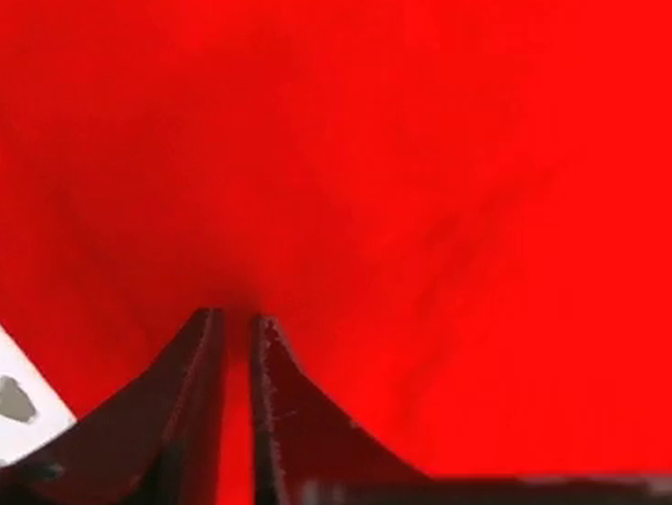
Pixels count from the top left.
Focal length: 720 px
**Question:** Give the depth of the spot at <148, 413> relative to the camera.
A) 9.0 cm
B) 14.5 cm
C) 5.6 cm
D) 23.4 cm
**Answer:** A

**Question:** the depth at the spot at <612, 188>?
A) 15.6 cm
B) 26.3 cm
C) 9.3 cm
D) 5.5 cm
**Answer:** A

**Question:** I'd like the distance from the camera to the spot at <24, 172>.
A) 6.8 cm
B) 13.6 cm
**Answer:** B

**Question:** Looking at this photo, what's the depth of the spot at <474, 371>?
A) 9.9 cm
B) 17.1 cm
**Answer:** B

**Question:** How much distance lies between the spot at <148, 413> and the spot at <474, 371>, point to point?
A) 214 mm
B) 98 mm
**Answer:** B

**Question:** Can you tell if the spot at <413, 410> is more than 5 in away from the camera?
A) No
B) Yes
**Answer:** B

